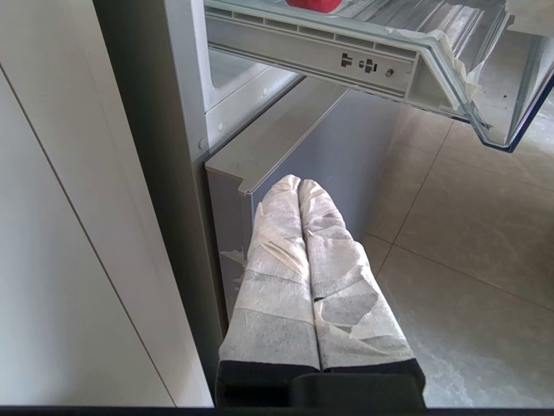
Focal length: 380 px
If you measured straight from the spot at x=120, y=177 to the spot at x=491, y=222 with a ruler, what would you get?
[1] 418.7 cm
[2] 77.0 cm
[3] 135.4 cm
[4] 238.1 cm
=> 3
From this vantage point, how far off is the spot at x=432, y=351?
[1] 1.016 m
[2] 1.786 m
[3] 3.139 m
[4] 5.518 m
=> 1
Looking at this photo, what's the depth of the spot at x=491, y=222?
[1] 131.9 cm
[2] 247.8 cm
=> 1
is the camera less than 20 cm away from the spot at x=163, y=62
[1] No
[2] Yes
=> 1
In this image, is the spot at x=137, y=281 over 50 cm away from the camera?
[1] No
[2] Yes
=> 1
